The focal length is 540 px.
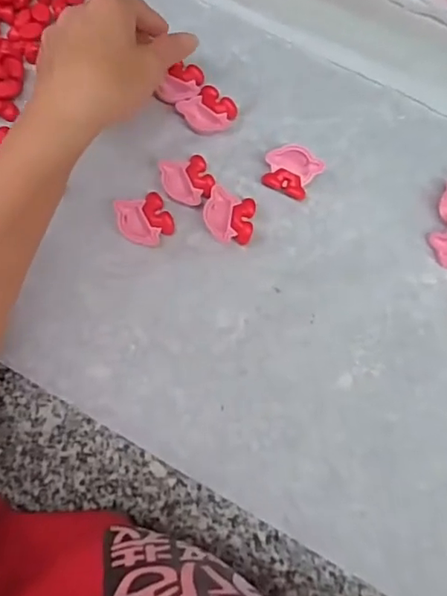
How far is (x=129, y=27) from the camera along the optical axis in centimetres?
29.4

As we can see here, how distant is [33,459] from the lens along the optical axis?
349 mm

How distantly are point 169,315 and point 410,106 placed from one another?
229mm

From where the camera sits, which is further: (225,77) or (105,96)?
(225,77)

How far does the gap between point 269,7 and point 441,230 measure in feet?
0.670

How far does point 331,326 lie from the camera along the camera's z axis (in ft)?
1.198

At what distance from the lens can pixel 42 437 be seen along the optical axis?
1.147 feet

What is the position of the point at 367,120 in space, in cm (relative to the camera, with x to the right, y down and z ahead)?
(10.4, -12.9, 38.3)

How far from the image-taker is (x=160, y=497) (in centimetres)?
35.0

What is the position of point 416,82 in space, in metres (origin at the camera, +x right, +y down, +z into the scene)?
(0.140, -0.156, 0.381)

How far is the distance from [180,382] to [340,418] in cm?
10.1

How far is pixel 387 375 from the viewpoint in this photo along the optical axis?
366 millimetres

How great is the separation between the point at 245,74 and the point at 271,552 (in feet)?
1.024

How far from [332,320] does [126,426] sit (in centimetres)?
14.7

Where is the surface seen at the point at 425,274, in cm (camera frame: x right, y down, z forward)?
(13.4, -1.8, 37.2)

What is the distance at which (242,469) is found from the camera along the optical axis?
354 millimetres

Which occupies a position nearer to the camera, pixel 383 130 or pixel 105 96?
pixel 105 96

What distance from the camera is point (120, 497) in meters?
0.349

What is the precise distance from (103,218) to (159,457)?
154 mm

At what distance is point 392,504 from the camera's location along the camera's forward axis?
353 millimetres

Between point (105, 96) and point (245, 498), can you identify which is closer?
point (105, 96)
